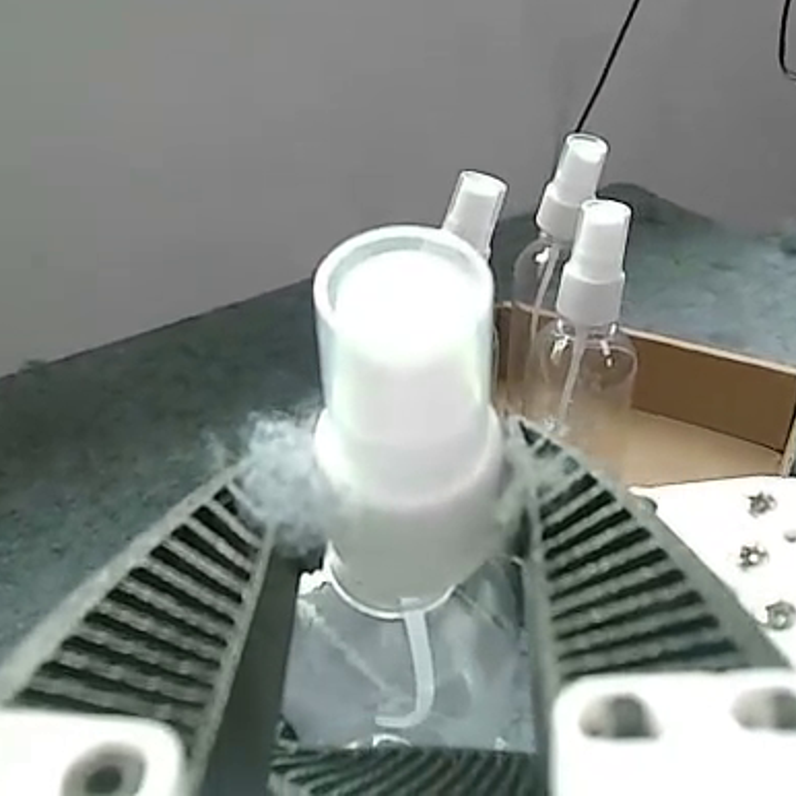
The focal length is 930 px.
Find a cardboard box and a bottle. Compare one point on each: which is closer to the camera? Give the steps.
Cardboard box: at (716, 413), depth ≈ 45.2 cm
Bottle: at (580, 382), depth ≈ 34.0 cm
Depths: 34.0 < 45.2
Closer to the camera: bottle
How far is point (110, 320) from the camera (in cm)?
52.7
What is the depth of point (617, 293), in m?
0.335
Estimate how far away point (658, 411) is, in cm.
46.7
